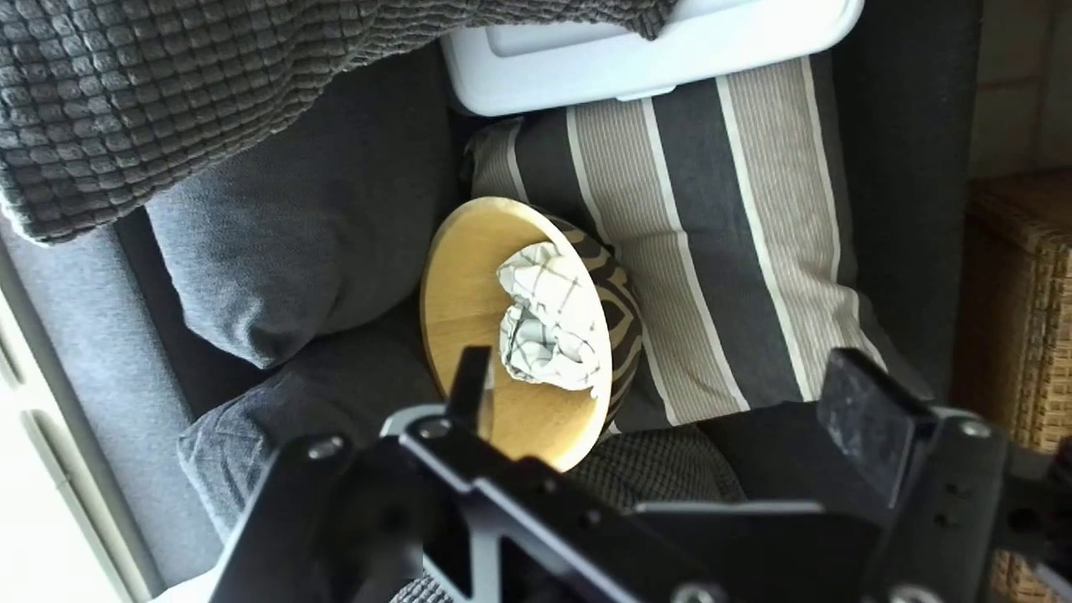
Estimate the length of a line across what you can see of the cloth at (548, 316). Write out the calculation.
Physical span ≈ 16.7 cm
Edges: (543, 242), (553, 385)
Apparent span = √((553 - 543)² + (385 - 242)²) = 143 px
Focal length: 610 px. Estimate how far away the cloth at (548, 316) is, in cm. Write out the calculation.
Depth = focal length · physical span / apparent span = 610 · 16.7 / 143 = 71.2 cm
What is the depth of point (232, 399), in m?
0.638
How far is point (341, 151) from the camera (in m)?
0.583
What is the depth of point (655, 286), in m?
0.702
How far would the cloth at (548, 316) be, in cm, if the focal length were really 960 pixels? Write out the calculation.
Depth = focal length · physical span / apparent span = 960 · 16.7 / 143 = 112.1 cm
